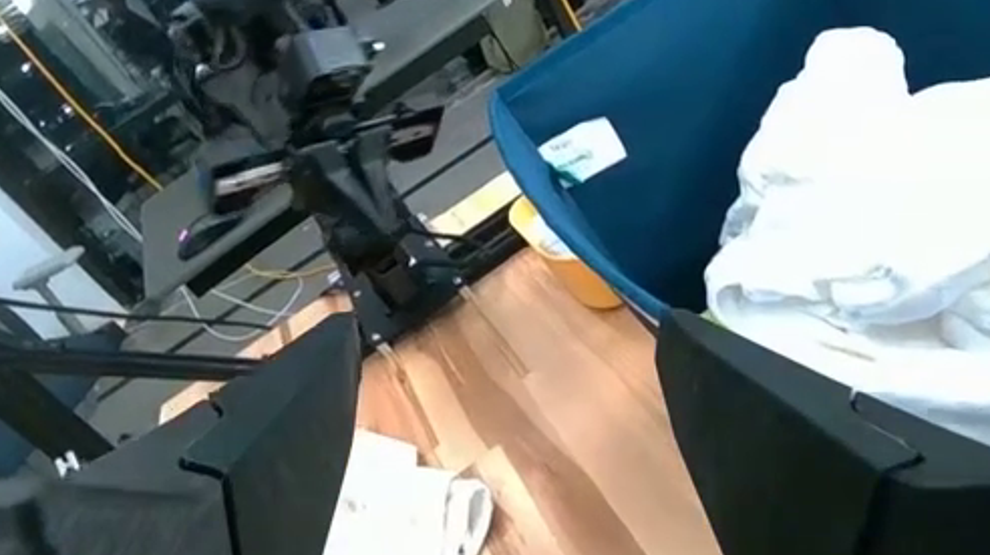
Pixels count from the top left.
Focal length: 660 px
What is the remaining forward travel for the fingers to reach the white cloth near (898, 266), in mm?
151 mm.
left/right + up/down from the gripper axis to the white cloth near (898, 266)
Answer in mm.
Right: 172 mm / down: 55 mm.
